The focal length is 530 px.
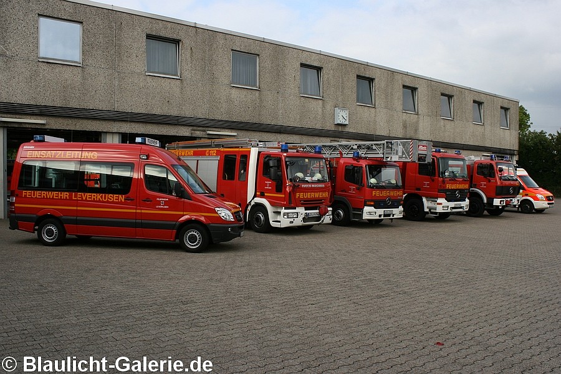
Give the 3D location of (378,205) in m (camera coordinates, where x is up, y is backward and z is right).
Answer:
(-0.59, -16.89, 3.13)

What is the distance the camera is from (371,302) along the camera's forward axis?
278 inches

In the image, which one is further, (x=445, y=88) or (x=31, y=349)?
(x=445, y=88)

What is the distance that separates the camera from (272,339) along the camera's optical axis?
5.37m

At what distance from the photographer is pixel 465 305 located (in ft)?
23.0

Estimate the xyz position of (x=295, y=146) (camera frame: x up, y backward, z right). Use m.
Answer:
(1.34, -17.55, 0.49)

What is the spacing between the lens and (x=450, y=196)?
1956 cm

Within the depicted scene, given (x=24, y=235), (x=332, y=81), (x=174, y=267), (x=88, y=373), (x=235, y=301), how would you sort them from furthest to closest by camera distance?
(x=332, y=81)
(x=24, y=235)
(x=174, y=267)
(x=235, y=301)
(x=88, y=373)

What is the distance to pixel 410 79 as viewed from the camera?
1198 inches

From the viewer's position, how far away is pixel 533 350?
5.20m

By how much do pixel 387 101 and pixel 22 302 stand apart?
24926 millimetres

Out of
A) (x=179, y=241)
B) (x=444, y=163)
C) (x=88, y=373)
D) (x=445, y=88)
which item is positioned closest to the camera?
(x=88, y=373)

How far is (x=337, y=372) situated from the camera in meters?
4.51

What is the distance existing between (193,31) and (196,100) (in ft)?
9.10

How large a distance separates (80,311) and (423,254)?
776cm

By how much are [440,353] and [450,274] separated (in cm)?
439

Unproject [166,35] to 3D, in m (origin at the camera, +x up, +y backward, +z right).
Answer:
(5.84, -20.34, -4.42)

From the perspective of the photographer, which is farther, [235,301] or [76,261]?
[76,261]

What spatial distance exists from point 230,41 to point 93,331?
1833 centimetres

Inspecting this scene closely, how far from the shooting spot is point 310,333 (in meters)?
5.61

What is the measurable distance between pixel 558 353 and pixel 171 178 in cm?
816

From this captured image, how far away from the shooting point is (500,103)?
125 feet
